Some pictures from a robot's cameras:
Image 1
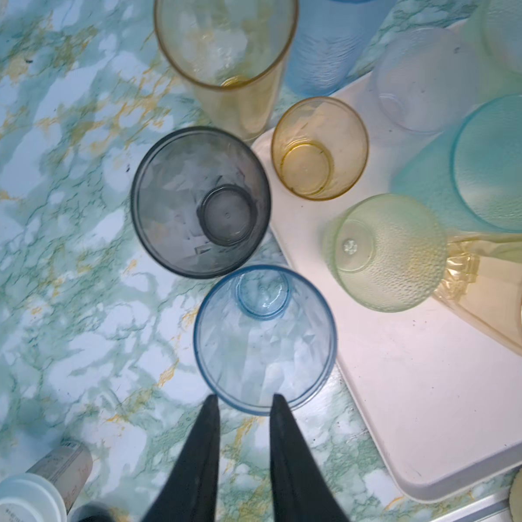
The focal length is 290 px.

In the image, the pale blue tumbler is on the right.
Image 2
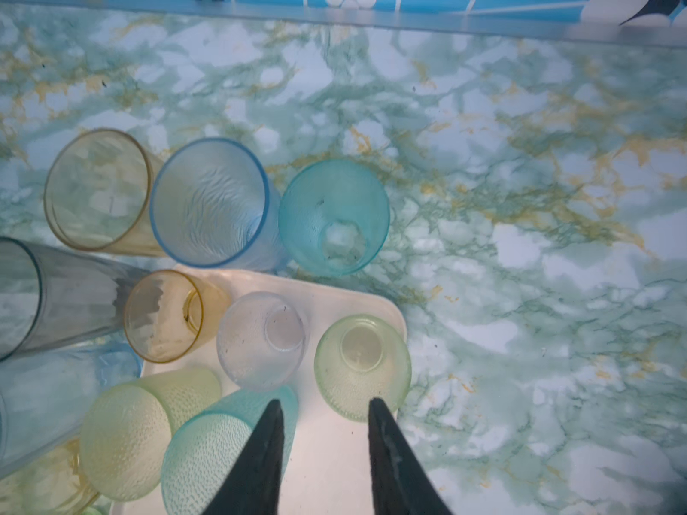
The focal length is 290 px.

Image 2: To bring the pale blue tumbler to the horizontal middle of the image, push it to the right.
